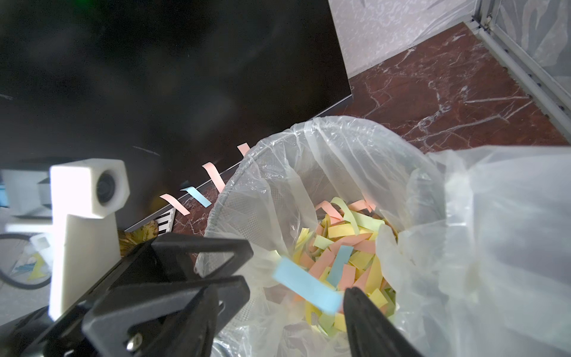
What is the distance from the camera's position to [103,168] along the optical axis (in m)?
0.128

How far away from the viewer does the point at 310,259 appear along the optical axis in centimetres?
35.5

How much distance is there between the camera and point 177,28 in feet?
0.687

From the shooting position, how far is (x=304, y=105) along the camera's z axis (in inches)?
12.86

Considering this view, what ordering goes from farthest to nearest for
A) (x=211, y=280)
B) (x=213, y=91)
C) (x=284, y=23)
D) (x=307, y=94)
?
(x=307, y=94), (x=213, y=91), (x=284, y=23), (x=211, y=280)

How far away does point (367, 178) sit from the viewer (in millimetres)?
235

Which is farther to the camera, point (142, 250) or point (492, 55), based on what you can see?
point (492, 55)

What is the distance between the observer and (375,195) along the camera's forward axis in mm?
253

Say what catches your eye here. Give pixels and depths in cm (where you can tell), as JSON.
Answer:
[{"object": "monitor", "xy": [155, 78], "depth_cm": 24.4}, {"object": "loose blue sticky note", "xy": [305, 287]}, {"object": "bag-lined bin", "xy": [308, 130], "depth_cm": 22.3}]

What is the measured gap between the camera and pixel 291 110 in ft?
1.072

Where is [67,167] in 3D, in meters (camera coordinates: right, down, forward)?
(-0.116, -0.006, 0.110)

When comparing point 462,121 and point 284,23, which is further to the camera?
point 462,121

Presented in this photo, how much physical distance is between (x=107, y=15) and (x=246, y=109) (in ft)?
0.553

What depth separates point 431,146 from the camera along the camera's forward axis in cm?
40.2

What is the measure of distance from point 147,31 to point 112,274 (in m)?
0.216

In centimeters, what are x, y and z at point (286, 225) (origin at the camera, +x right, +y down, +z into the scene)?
(1.2, 6.6, 31.3)

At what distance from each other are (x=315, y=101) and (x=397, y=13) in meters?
0.384

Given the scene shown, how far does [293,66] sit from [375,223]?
10.28 inches
